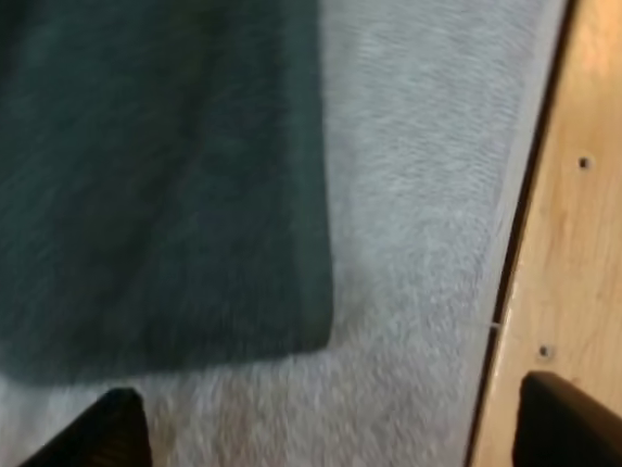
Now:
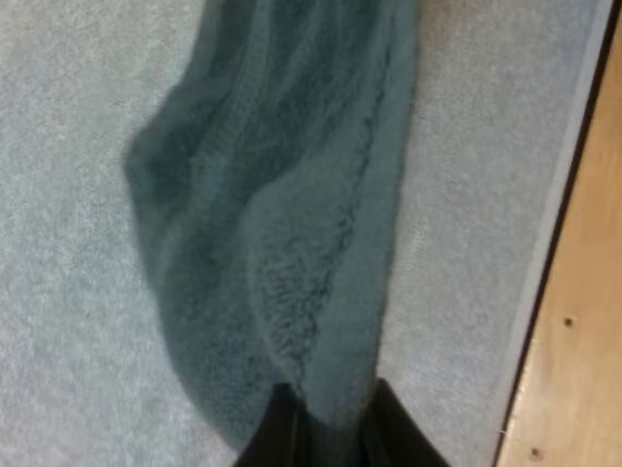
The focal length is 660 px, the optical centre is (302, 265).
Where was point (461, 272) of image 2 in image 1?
[431, 95]
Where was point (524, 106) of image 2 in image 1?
out of view
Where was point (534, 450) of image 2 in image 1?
[542, 348]
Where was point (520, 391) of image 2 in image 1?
[518, 266]
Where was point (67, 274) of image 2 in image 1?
out of view
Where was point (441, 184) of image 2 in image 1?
out of view
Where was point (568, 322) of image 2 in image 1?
[583, 163]
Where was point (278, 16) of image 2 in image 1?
out of view
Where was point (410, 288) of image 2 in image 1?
[356, 122]
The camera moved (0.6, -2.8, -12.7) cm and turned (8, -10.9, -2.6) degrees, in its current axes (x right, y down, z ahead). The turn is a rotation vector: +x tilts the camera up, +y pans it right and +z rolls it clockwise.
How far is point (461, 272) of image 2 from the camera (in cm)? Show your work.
Match in image 1: (431, 95)
Lens distortion: small
With the camera's turn undone = (431, 95) rotated by (-8, 10.9, 2.6) degrees = (569, 193)
Disparity in x = 569 - 461 = 108 px
Pixels from centre = 569 - 302 = 267 px
Depth = (focal length × move right - pixels from centre × move ahead) / disparity = (660 × 0.6 - 267 × (-12.7)) / 108 = (396 - (-3390.9)) / 108 = 3786.9 / 108 = 35.1 cm
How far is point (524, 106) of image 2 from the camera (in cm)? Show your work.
Match in image 1: out of view, so can't triangulate
Depth by eye ≈ 37.0 cm
